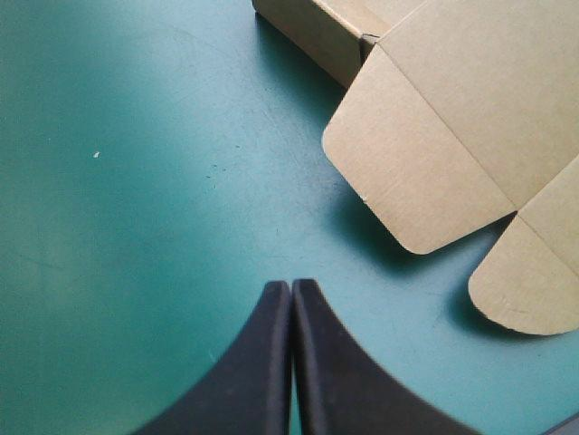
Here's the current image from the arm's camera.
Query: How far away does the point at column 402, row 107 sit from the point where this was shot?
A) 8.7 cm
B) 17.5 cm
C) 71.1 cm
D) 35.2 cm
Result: D) 35.2 cm
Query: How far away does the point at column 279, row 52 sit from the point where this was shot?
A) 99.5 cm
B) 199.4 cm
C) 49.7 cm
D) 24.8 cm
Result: C) 49.7 cm
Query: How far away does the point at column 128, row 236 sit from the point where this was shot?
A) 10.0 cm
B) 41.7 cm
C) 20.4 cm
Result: B) 41.7 cm
